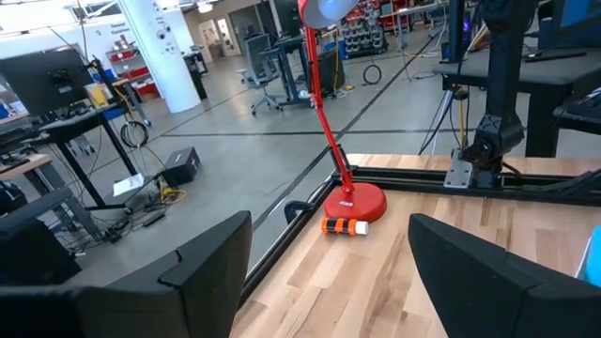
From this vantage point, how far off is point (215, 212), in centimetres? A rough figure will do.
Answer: I'd estimate 255 cm.
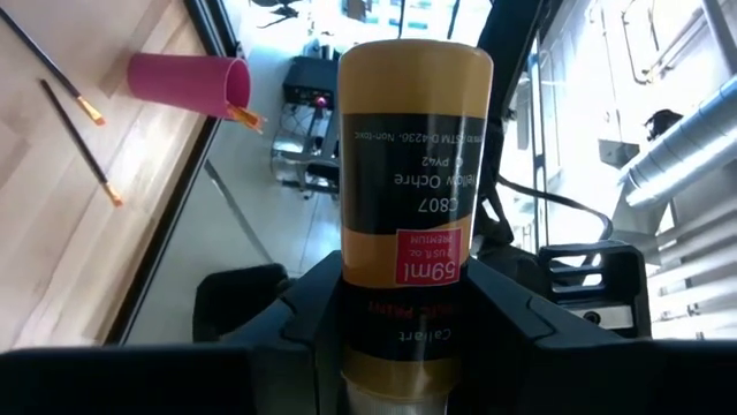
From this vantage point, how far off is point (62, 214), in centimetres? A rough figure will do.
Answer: I'd estimate 39 cm.
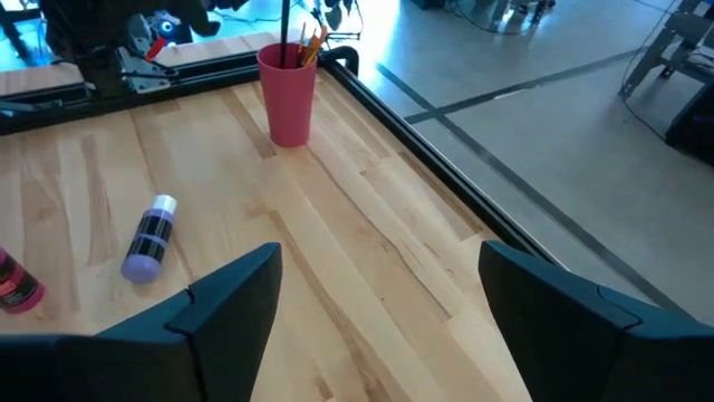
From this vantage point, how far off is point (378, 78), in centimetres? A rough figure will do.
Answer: I'd estimate 235 cm.
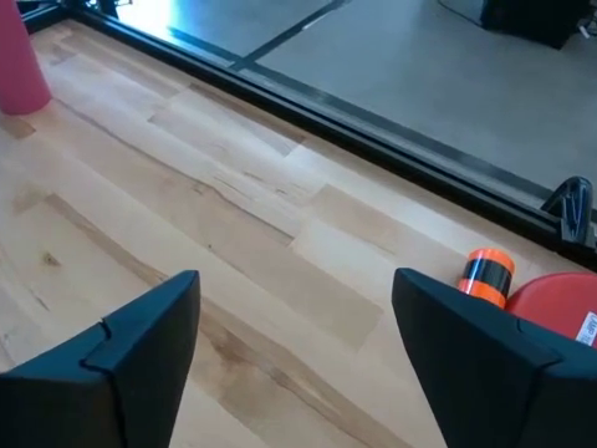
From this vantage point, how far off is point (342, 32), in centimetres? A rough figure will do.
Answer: I'd estimate 228 cm.
